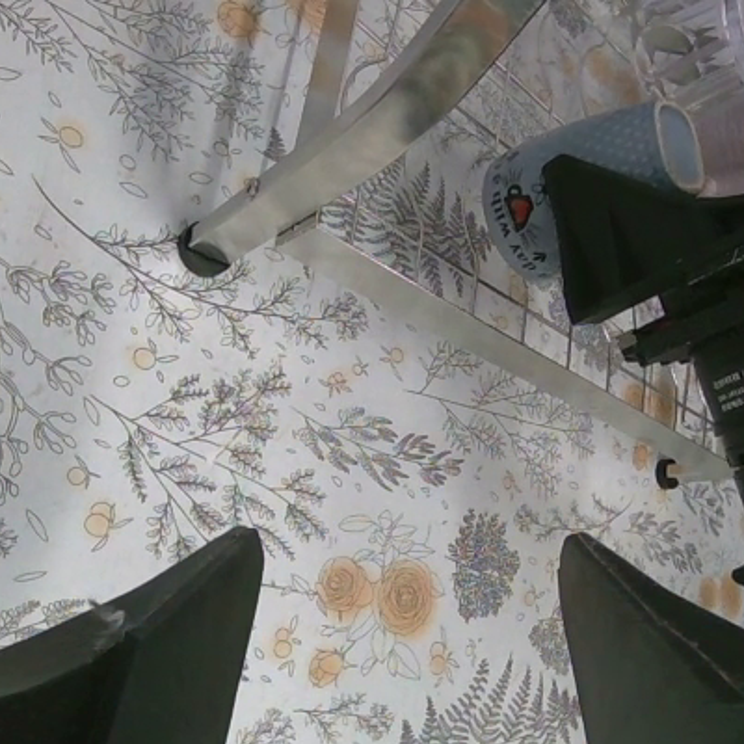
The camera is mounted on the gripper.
Which direction, right or left, do you sweep the grey-blue cup located at 648,144 to get it farther from the gripper, as the camera sees it? Answer in JSON.
Answer: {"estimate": "right"}
If this photo were printed on thin paper and viewed from the back against a light, which side would the grey-blue cup located at 648,144 be on, left or right? Answer in JSON.
Answer: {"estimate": "left"}
